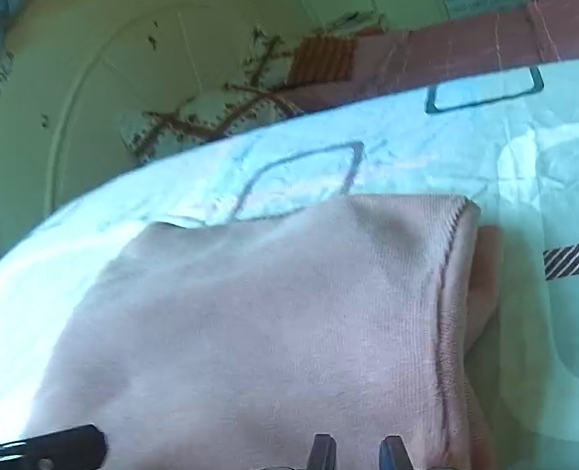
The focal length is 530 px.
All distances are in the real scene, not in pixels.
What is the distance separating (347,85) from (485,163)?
121.2cm

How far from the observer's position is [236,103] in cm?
122.6

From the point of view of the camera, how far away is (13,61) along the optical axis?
93.2cm

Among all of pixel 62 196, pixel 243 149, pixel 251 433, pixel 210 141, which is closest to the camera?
pixel 251 433

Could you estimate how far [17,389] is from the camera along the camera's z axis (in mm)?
365

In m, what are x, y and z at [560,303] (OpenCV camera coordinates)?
(0.124, 0.029, 0.221)

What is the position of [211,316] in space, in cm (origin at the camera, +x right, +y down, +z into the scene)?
(-3.5, 3.6, 23.6)

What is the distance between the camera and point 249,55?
1.690 metres

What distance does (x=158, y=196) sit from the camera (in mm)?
554

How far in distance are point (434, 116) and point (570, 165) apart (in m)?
0.156

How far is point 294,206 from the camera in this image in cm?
40.7

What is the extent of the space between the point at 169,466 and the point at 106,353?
0.311 ft

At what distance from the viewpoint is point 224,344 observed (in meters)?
0.220

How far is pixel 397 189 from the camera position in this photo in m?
0.364

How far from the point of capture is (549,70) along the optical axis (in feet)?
1.399

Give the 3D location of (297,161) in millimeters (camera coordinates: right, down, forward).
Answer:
(7, -66, 476)

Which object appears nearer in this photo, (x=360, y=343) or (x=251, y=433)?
(x=251, y=433)

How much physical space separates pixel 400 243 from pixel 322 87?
1.326 metres

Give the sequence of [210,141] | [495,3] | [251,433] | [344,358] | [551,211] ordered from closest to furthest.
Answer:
[251,433], [344,358], [551,211], [210,141], [495,3]

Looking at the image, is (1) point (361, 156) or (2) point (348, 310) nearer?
(2) point (348, 310)

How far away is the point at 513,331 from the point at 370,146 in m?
0.252

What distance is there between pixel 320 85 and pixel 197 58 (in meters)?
0.361

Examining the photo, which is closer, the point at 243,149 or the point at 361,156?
the point at 361,156
